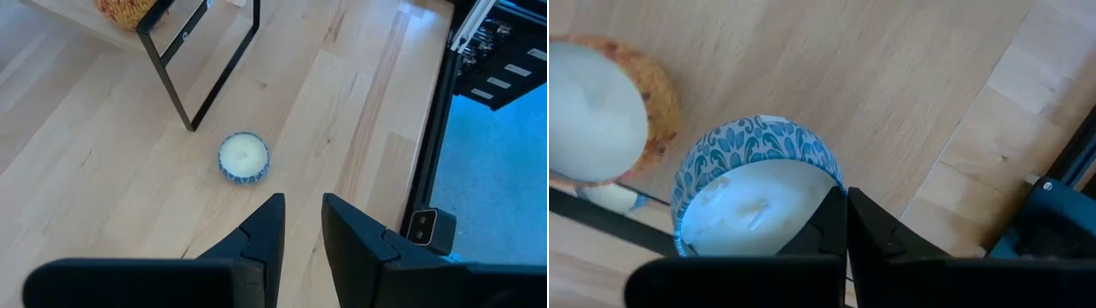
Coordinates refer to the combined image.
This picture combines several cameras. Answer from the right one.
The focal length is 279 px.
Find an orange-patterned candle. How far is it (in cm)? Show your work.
Position in the image: (600, 111)
Edge pixels: (614, 40), (614, 182)
Size in pixels = 182 − 40 = 142 px
True size ≈ 5.6 cm
Depth = focal length × true size ÷ size in pixels = 279 × 5.6 ÷ 142 = 11.0 cm
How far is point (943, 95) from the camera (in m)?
0.15
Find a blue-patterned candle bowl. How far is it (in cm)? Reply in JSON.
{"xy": [755, 185], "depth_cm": 10.5}
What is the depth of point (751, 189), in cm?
10.6
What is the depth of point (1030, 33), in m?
0.28
